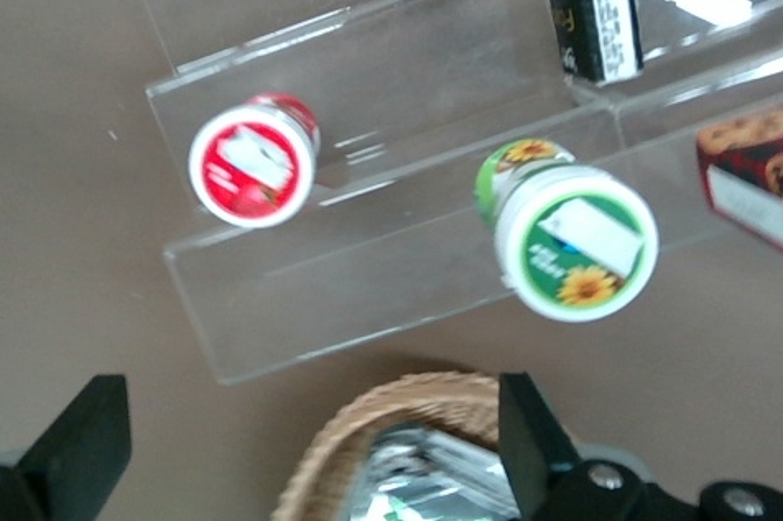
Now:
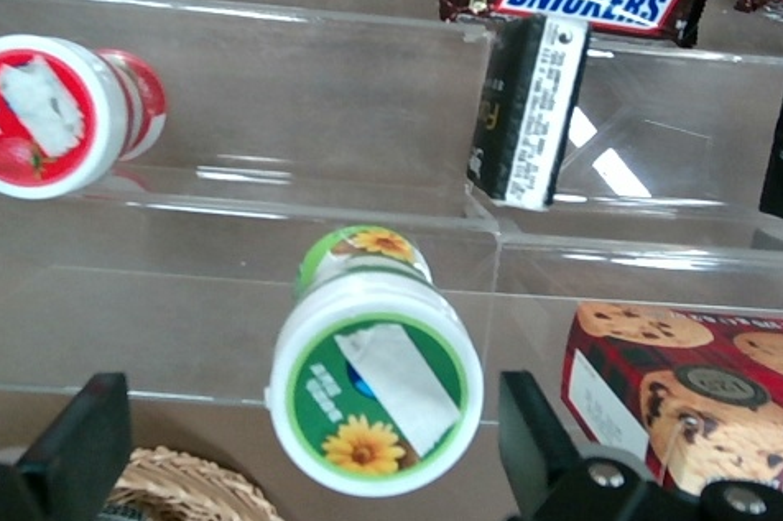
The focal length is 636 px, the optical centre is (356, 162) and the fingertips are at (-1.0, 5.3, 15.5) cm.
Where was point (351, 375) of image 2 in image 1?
[558, 244]
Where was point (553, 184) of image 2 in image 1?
[639, 50]
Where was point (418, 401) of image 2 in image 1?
[611, 242]
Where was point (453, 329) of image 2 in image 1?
[614, 185]
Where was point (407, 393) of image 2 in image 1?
[601, 240]
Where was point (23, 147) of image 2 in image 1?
[257, 190]
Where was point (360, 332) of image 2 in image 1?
[554, 213]
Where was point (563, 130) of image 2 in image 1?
[630, 6]
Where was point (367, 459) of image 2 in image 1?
[591, 293]
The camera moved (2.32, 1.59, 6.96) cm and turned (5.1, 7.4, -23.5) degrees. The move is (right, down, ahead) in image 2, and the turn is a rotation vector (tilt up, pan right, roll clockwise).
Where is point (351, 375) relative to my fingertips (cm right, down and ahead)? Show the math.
In image 1: (558, 244)
Lens distortion: small
With the camera's turn undone = (558, 244) rotated by (-5.1, -7.4, 23.5) degrees = (416, 355)
Parallax in x = 416 − 351 = 65 px
Pixels from centre = 416 − 356 = 60 px
Depth = (focal length × move right − pixels from centre × move ahead) ÷ parallax = (636 × 2.32 − 60 × 6.96) ÷ 65 = (1475.52 − 417.6) ÷ 65 = 1057.92 ÷ 65 = 16.3 cm
Right of the camera = (x − centre x) × depth ÷ focal length = (351 − 356) × 16.3 ÷ 636 = -0.1 cm
Down from the camera = (y − centre y) × depth ÷ focal length = (375 − 162) × 16.3 ÷ 636 = 5.5 cm
Offset = (right, down, depth) − fingertips = (-0.1, 5.5, 16.3) − (-1.0, 5.3, 15.5) = (0.9, 0.2, 0.8) cm
Between the fingers? maybe
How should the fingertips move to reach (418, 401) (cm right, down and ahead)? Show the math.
In image 1: (611, 242)
Lens distortion: small
With the camera's turn undone = (611, 242) rotated by (-5.1, -7.4, 23.5) degrees = (464, 372)
Parallax in x = 464 − 418 = 46 px
Pixels from centre = 464 − 356 = 108 px
Depth = (focal length × move right − pixels from centre × move ahead) ÷ parallax = (636 × 2.32 − 108 × 6.96) ÷ 46 = (1475.52 − 751.68) ÷ 46 = 723.84 ÷ 46 = 15.7 cm
Right of the camera = (x − centre x) × depth ÷ focal length = (418 − 356) × 15.7 ÷ 636 = 1.5 cm
Down from the camera = (y − centre y) × depth ÷ focal length = (401 − 162) × 15.7 ÷ 636 = 5.9 cm
Offset = (right, down, depth) − fingertips = (1.5, 5.9, 15.7) − (-1.0, 5.3, 15.5) = (2.5, 0.6, 0.2) cm
Between the fingers? maybe
